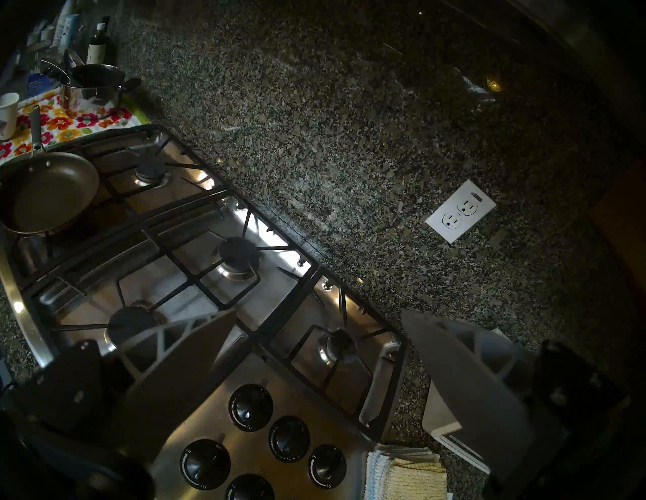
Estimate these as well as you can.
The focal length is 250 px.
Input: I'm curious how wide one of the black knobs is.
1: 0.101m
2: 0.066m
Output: 2
